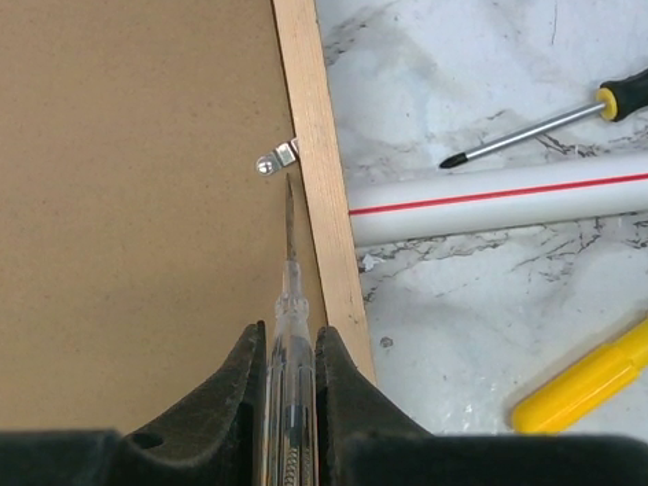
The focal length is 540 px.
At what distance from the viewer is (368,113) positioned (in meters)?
0.249

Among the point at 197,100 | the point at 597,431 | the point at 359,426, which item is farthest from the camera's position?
the point at 597,431

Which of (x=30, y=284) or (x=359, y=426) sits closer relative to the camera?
(x=359, y=426)

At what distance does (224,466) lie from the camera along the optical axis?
0.202ft

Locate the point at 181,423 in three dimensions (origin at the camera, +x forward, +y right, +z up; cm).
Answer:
(8.2, -2.2, -2.8)

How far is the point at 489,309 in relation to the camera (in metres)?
0.244

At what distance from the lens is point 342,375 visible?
10.5 cm

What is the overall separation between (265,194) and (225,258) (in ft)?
0.101

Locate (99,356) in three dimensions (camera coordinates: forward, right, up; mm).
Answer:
(223, -95, -48)

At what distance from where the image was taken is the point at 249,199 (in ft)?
0.708

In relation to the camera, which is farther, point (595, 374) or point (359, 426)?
point (595, 374)

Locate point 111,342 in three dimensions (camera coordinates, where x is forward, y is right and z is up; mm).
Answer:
(223, -89, -42)

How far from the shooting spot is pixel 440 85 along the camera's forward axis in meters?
0.248

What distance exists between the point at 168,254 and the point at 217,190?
0.033 metres

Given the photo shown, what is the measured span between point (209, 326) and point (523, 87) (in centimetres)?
17.5

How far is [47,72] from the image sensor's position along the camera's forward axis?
0.210 metres

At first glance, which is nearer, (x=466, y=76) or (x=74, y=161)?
(x=74, y=161)

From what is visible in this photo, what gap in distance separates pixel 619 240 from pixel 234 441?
0.226 meters

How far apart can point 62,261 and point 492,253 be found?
0.186 metres

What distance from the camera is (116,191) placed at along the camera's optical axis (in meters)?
0.214

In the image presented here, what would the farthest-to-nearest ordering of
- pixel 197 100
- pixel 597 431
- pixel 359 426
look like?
pixel 597 431, pixel 197 100, pixel 359 426

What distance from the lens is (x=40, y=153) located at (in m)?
0.213

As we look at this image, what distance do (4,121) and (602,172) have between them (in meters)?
0.240
